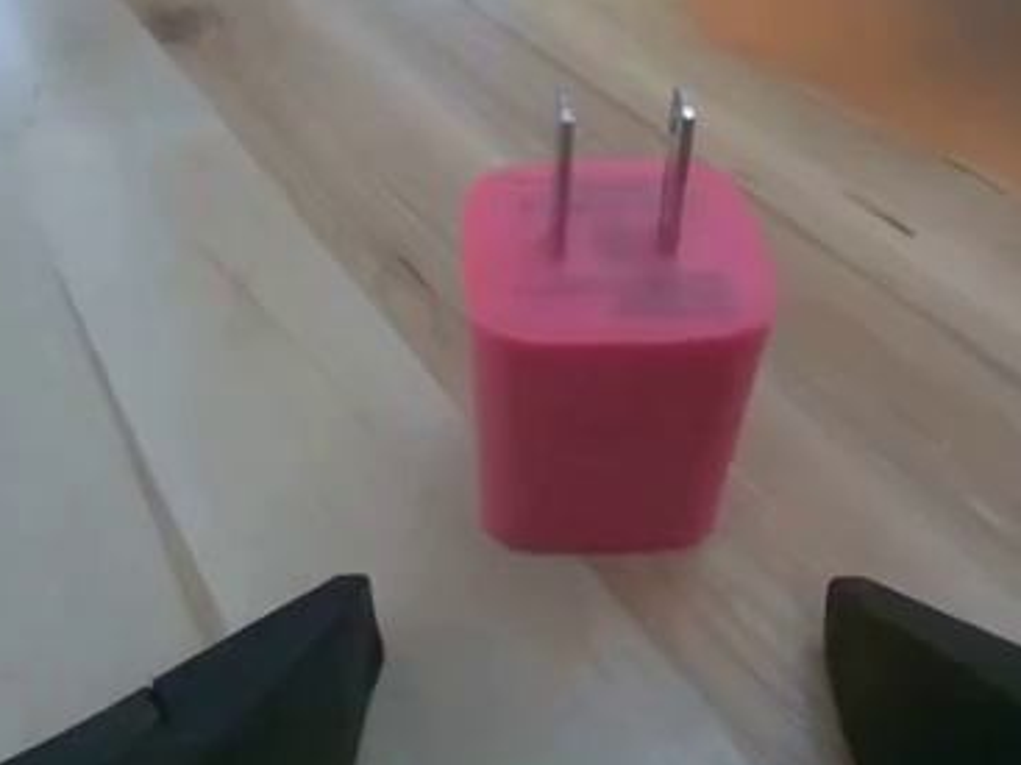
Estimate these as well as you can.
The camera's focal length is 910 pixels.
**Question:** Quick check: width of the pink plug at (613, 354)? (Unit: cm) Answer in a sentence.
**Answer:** Side to side, the width of the pink plug at (613, 354) is about 3.0 cm.

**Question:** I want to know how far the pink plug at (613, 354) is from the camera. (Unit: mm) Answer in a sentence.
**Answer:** The pink plug at (613, 354) appears at a camera distance of 90 mm.

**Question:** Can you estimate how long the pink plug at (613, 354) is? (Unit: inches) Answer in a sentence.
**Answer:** Judging from the image, the pink plug at (613, 354) is about 1.8 in long.

